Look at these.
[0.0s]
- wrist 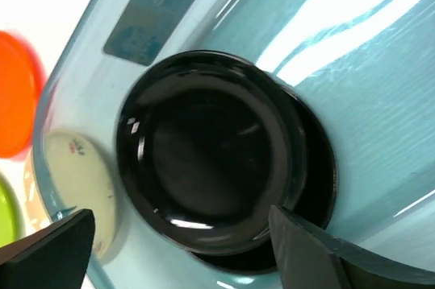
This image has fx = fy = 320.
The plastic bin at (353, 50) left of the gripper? no
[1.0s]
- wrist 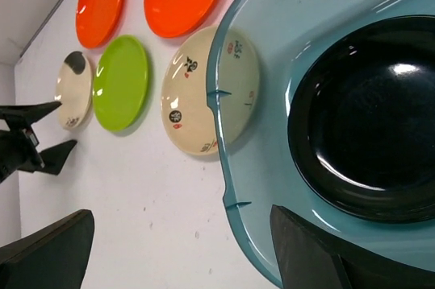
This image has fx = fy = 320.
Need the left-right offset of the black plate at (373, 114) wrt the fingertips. right: 14.2cm
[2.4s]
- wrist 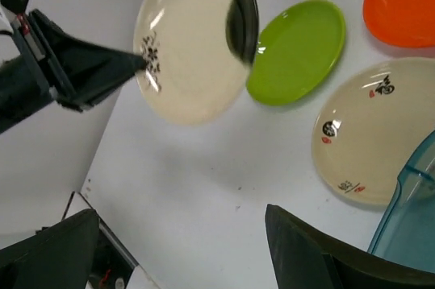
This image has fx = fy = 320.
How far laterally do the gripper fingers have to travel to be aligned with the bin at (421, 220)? right: 21.0cm
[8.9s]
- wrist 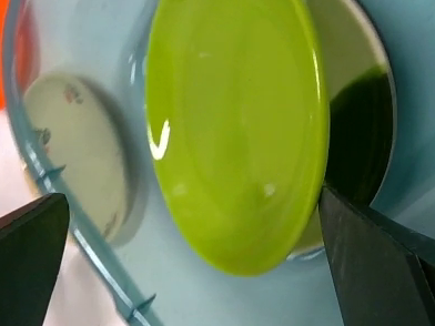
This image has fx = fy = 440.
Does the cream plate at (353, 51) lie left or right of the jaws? right
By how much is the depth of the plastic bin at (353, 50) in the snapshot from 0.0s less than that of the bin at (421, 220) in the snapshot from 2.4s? 7.9cm
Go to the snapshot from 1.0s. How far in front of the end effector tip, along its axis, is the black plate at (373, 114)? 10.5cm
